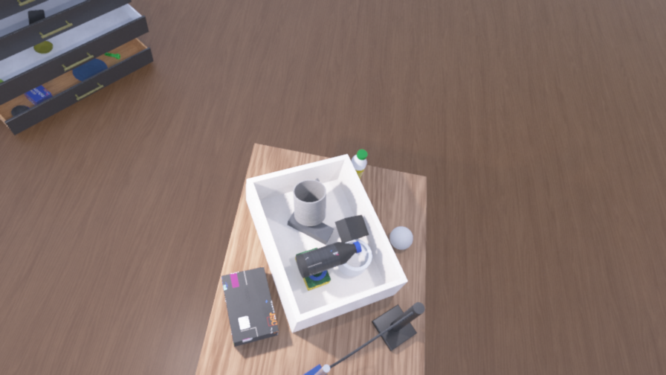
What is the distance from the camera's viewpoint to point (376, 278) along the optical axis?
125.4cm

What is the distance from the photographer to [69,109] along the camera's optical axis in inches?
91.87

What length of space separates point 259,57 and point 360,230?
72.46 inches

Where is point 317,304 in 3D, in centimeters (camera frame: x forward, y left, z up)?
(119.0, 4.2, -31.1)

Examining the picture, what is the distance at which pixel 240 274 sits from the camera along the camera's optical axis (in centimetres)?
114.8

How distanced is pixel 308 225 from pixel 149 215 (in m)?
1.194

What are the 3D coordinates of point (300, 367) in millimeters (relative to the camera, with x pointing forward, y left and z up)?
(1109, 80, -446)

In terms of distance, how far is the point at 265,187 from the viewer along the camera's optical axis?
125.6 cm

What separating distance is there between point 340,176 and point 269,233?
1.077 feet

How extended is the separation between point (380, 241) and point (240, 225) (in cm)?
39.4

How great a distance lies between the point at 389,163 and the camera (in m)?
2.513

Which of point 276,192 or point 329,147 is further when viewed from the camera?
point 329,147

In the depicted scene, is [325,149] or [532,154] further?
[532,154]

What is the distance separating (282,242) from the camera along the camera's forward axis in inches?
49.60

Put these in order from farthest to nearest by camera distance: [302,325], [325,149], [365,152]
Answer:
[325,149] → [365,152] → [302,325]

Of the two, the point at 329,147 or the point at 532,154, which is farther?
the point at 532,154

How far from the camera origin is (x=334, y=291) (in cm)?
121.6

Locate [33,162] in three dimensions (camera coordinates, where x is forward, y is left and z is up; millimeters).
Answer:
(2157, 1442, 120)

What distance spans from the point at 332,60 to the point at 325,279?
6.357 ft

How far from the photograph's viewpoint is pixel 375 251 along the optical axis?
4.117 ft

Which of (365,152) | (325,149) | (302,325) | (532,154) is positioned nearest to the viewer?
(302,325)

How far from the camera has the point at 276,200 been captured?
4.334 feet

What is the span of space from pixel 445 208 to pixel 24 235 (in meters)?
2.024
